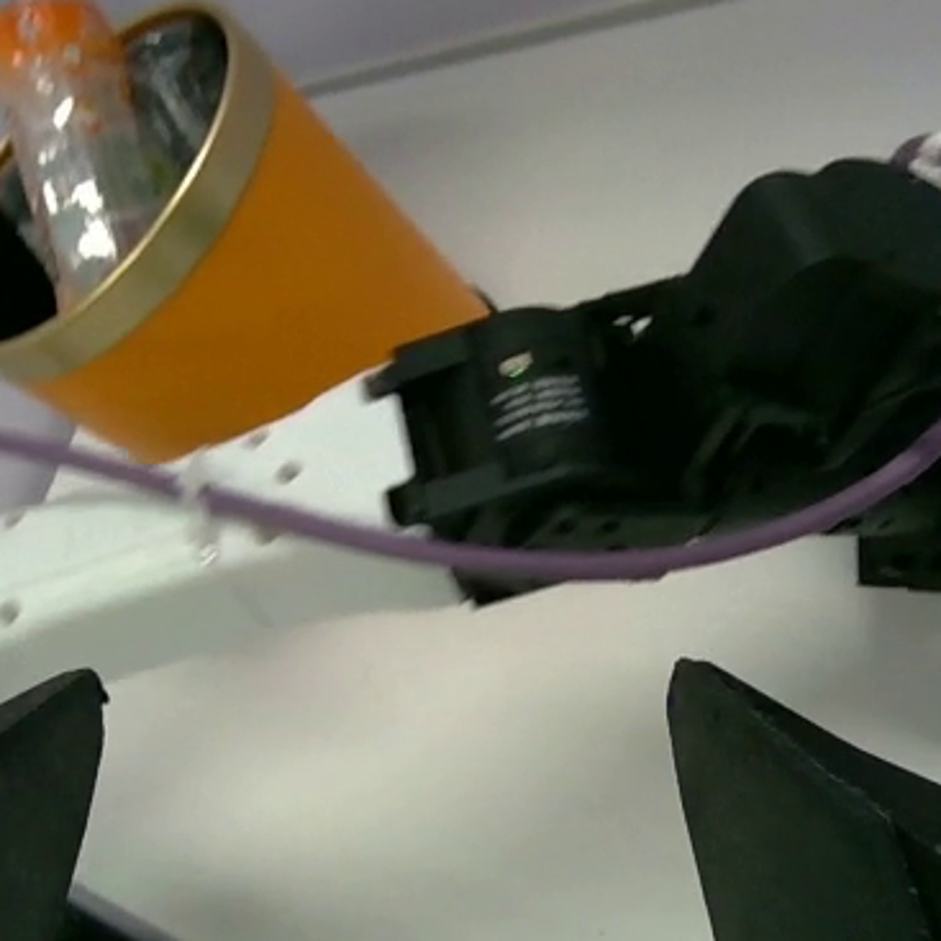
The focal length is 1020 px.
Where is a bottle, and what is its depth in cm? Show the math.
Location: (88, 162)
Opposite edges: (7, 125), (128, 92)
Apparent span = sqrt((128 - 7)^2 + (125 - 92)^2) = 125 px
Actual span ≈ 5.9 cm
Depth = focal length * actual span / apparent span = 1020 * 5.9 / 125 = 48.1 cm
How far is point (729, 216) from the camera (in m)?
0.264
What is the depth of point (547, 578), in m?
0.293
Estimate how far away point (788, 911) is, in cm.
10.1
